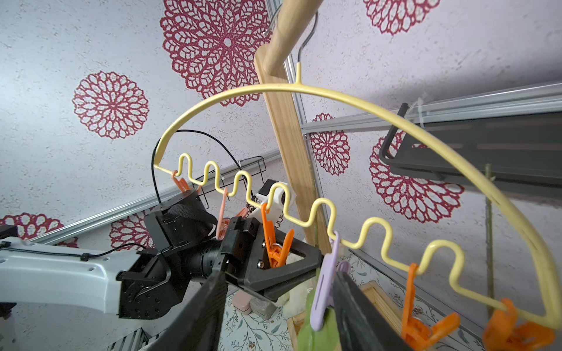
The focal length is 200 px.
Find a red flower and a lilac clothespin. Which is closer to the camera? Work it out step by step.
Red flower: at (110, 101), depth ≈ 54.5 cm
Lilac clothespin: at (326, 278), depth ≈ 14.9 cm
Comparison: 14.9 < 54.5
Closer to the camera: lilac clothespin
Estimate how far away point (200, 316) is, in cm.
6.6
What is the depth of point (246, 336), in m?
0.515
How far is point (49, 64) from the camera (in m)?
0.491
